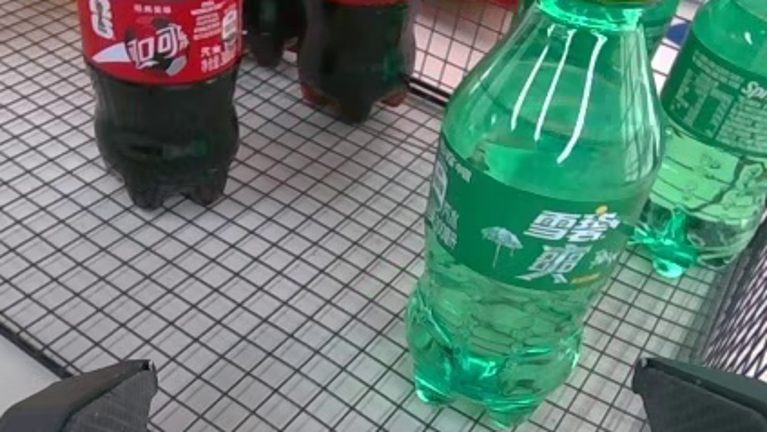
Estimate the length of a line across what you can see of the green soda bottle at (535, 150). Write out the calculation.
Real size ≈ 6.1 cm
Edge pixels: (443, 120), (650, 189)
Size in pixels = √((650 - 443)² + (189 - 120)²) = 218 px
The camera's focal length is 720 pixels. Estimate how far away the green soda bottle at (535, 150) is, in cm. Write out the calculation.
Depth = focal length · real size / size in pixels = 720 · 6.1 / 218 = 20.1 cm
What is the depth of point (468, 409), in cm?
27.0
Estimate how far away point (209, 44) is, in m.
0.272
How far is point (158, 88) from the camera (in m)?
0.276
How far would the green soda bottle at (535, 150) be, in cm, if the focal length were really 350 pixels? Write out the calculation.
Depth = focal length · real size / size in pixels = 350 · 6.1 / 218 = 9.8 cm
